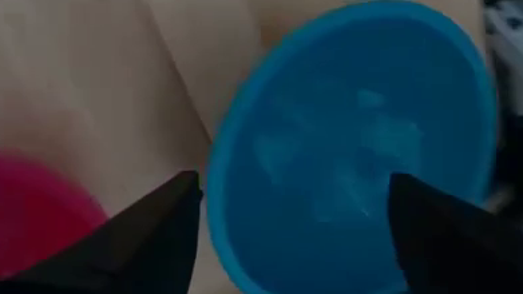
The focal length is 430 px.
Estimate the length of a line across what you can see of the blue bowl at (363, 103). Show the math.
Actual size ≈ 15.8 cm
Edge pixels: (241, 289), (458, 28)
Size in pixels = √((458 - 241)² + (289 - 28)²) = 339 px
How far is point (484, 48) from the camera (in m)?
0.30
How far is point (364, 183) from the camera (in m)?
0.25
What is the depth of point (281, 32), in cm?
23.7
